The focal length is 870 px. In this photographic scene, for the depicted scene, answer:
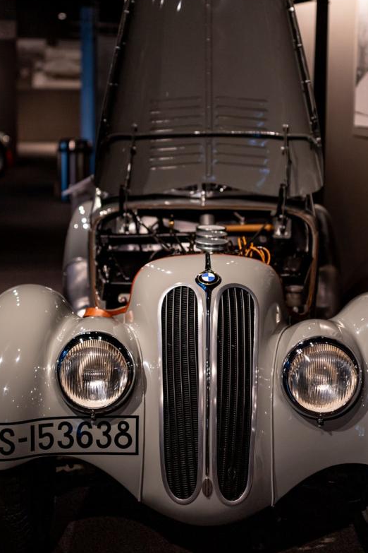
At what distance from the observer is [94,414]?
117 inches

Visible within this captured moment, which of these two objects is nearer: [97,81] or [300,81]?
[300,81]

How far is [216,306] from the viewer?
10.1 feet

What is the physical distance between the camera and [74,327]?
10.4 feet

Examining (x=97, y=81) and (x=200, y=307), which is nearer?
(x=200, y=307)

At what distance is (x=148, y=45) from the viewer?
4.48 m

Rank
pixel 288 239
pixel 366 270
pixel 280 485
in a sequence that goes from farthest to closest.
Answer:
1. pixel 366 270
2. pixel 288 239
3. pixel 280 485

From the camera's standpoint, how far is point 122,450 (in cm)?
301

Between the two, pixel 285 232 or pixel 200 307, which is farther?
pixel 285 232

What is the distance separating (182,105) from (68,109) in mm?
21129

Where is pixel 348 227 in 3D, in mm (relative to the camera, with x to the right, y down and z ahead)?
(1267, -381, 6679)

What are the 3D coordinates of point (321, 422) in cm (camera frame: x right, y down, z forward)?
(46, 49, 296)

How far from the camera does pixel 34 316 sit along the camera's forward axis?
3180 millimetres

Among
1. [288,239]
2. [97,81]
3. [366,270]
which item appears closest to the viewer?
[288,239]

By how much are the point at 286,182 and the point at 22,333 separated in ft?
5.97

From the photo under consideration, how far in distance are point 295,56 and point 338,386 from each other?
2110 millimetres

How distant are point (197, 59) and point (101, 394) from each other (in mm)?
2168

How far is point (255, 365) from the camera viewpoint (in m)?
3.06

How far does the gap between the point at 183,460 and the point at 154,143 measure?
2.04m

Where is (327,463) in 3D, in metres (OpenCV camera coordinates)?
(0.49, 0.63, 2.99)

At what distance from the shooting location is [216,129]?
4.54 m

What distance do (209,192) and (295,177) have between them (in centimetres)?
48

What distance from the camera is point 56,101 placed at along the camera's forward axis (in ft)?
81.7
